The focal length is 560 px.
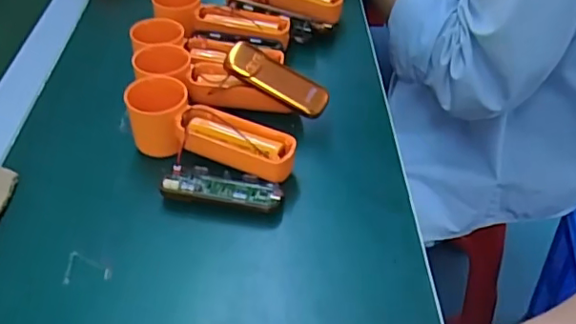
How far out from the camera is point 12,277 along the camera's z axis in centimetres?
34.0

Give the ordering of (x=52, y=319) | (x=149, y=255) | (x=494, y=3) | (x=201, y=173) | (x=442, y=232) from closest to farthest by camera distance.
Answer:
(x=52, y=319), (x=149, y=255), (x=201, y=173), (x=494, y=3), (x=442, y=232)

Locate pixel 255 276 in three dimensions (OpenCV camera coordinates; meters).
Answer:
(-0.020, 0.069, 0.334)

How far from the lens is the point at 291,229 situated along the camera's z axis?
1.185 ft

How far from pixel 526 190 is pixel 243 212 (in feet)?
1.54

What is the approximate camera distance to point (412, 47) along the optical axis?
58.7 cm

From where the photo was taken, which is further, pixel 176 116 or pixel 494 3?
pixel 494 3

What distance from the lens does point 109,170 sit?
0.41 m

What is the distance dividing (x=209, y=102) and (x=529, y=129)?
1.327ft

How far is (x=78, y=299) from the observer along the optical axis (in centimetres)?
32.6

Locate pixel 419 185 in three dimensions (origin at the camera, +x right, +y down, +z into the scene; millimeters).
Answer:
(163, 29, 691)

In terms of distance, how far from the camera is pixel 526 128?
2.124 ft

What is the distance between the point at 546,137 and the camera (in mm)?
659

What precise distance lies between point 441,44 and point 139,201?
1.174ft

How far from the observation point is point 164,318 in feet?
1.03

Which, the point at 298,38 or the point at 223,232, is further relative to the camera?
the point at 298,38

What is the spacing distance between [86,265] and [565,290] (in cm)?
77.6

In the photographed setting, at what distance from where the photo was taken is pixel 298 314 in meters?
0.31

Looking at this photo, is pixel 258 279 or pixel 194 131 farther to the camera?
pixel 194 131

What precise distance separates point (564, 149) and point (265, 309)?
19.90 inches

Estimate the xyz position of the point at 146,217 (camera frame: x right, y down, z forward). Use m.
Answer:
(-0.095, 0.038, 0.375)

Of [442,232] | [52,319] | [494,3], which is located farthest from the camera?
[442,232]

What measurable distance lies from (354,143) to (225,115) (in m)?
0.10
